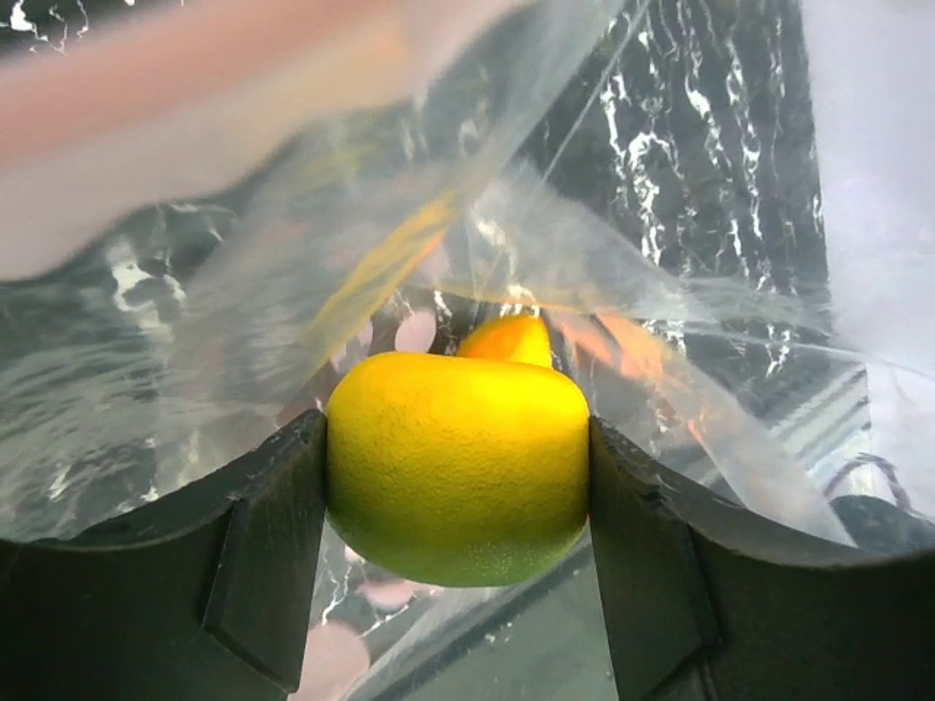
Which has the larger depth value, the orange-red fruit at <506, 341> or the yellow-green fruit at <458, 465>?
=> the orange-red fruit
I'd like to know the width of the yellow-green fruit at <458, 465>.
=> about 59mm
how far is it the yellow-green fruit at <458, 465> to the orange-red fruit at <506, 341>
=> about 155mm
